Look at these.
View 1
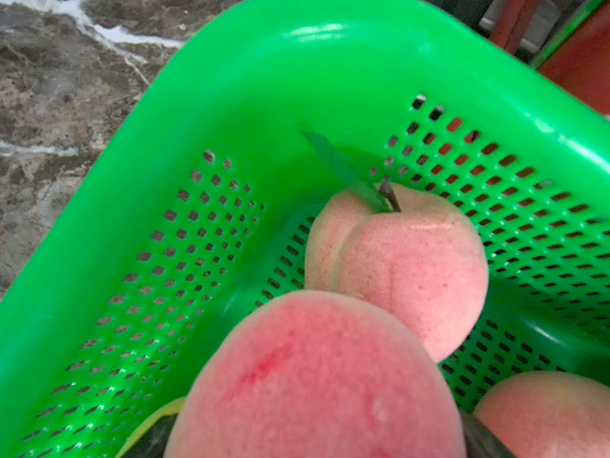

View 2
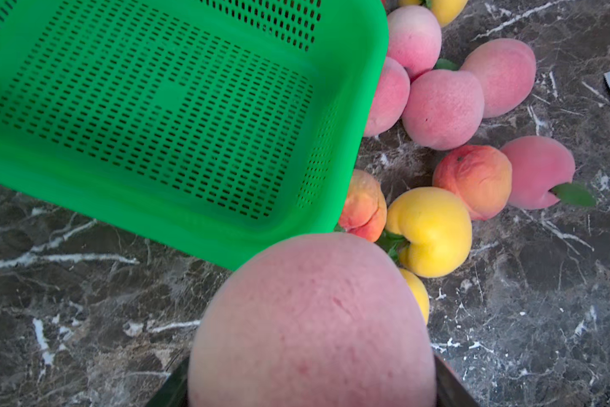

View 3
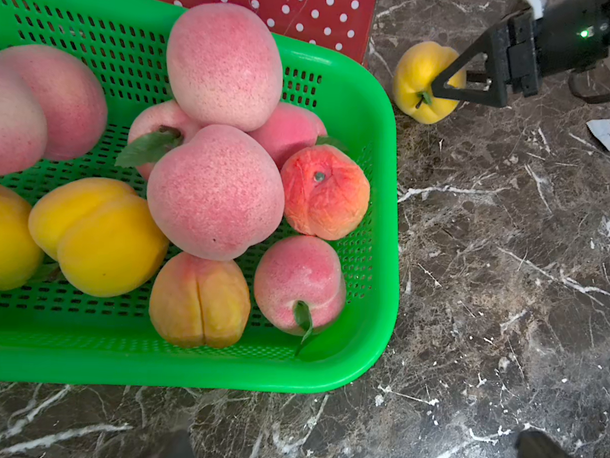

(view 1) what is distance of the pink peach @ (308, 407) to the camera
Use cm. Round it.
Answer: approximately 7 cm
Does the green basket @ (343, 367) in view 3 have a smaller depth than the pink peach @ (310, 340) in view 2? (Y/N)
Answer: N
